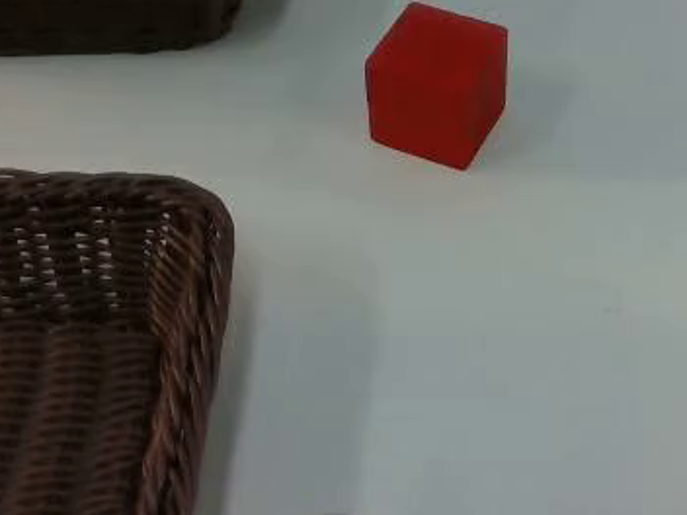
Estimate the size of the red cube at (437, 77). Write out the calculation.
Real size ≈ 6.6 cm
Endpoints: (416, 155), (455, 14)
Size in the image = √((455 − 416)² + (155 − 14)²) = 146 px
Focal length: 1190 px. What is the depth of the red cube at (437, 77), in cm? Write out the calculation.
Depth = focal length × real size / size in the image = 1190 × 6.6 / 146 = 53.8 cm
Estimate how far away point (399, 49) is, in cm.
52.6
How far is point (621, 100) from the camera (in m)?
0.569
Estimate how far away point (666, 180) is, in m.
0.532
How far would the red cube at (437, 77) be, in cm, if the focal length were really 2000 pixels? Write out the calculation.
Depth = focal length × real size / size in the image = 2000 × 6.6 / 146 = 90.4 cm
